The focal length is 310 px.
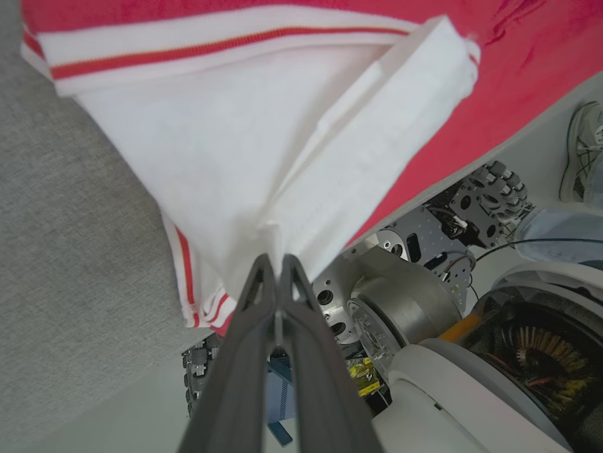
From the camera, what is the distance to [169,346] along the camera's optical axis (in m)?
0.193

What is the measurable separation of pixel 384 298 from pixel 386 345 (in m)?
0.065

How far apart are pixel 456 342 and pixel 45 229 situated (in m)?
0.355

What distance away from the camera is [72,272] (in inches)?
5.38

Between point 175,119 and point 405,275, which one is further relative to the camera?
point 405,275

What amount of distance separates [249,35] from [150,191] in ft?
0.258

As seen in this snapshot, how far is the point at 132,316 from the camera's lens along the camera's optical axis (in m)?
0.166

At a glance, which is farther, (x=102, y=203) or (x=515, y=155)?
(x=515, y=155)

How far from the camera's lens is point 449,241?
593 millimetres

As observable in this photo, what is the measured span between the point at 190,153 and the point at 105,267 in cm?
7.1

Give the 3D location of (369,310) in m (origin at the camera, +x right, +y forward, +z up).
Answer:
(0.093, 0.427, -0.116)

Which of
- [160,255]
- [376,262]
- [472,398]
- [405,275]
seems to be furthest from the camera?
[376,262]

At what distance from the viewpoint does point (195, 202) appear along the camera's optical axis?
13.5 centimetres

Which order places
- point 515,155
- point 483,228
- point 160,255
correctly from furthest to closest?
point 515,155
point 483,228
point 160,255

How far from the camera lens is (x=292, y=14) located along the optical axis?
13.6 centimetres

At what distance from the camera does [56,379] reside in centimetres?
16.0

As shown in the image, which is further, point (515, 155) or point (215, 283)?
point (515, 155)

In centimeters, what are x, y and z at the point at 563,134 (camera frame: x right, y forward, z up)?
(68.5, 82.3, 23.9)

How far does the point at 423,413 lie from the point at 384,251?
27.6 centimetres

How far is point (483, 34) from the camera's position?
7.39 inches

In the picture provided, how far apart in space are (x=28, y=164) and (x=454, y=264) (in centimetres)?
65.4

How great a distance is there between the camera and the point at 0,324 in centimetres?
13.1

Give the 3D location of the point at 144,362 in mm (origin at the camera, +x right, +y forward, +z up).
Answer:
(-101, 188, -88)
